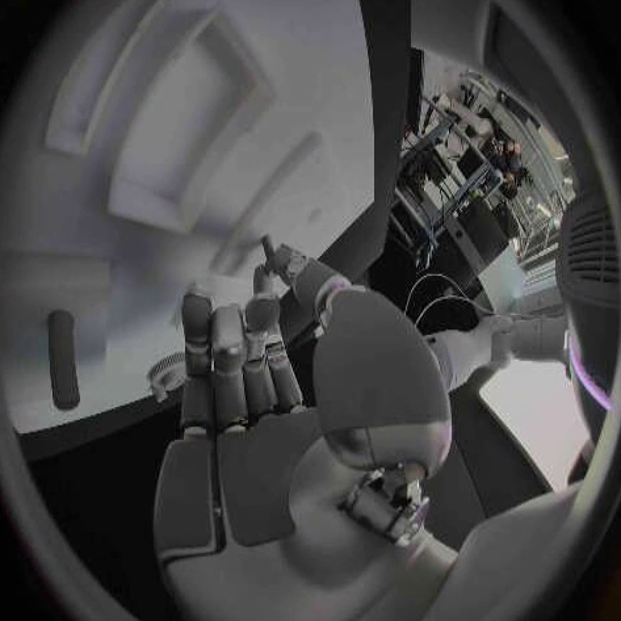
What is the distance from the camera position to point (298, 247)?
0.192 metres

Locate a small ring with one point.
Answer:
(164, 374)

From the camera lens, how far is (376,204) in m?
0.254

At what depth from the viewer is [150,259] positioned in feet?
0.260

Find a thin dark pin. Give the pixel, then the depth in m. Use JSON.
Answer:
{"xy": [267, 244], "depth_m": 0.133}

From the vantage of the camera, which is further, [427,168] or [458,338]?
[427,168]

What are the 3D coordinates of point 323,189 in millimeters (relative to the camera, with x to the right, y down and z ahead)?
(12, -85, 141)

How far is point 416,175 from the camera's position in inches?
33.82

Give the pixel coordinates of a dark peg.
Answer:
(63, 359)

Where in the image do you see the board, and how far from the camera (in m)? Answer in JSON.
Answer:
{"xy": [193, 139], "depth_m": 0.054}

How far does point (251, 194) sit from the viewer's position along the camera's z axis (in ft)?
0.337

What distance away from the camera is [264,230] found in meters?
0.130

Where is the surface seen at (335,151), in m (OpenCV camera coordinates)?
(0.020, -0.100, 0.117)

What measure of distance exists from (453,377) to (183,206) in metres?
0.430

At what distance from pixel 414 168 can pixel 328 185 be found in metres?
1.099

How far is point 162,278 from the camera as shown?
9.6 cm

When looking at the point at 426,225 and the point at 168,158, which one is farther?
the point at 426,225

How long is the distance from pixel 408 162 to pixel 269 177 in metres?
1.137

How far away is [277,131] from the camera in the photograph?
79 millimetres

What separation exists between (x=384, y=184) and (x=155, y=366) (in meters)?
0.356

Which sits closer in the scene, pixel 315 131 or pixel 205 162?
pixel 205 162
